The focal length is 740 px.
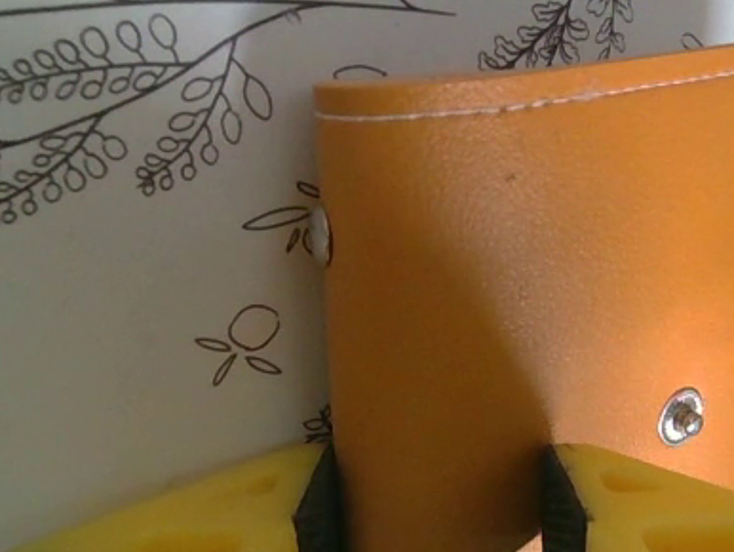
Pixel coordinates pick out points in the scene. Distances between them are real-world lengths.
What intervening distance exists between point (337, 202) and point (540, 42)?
0.04 meters

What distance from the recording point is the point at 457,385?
83 millimetres

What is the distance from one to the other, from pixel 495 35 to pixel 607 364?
1.75 inches

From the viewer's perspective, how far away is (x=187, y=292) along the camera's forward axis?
8.1 centimetres

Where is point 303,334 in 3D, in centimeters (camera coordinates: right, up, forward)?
(-0.7, -0.7, 9.0)

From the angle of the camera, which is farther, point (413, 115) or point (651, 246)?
point (651, 246)

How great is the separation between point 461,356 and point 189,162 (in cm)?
3.6

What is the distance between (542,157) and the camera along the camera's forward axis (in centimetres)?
7.9

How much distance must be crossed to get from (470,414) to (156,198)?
41 mm

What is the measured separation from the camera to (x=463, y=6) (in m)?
0.09

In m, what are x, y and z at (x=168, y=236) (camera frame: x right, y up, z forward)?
(-0.020, 0.004, 0.078)

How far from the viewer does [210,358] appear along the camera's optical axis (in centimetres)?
8.5

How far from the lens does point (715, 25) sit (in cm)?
11.3

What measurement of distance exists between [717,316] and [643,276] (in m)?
0.02

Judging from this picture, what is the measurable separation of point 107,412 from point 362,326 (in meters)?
0.03

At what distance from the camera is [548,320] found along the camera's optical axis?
0.284 ft

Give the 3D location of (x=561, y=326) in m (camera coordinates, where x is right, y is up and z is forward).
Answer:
(0.023, -0.006, 0.088)

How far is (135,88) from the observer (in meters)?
0.07

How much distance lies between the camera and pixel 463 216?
0.08 meters

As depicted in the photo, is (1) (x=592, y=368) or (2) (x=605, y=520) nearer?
(2) (x=605, y=520)
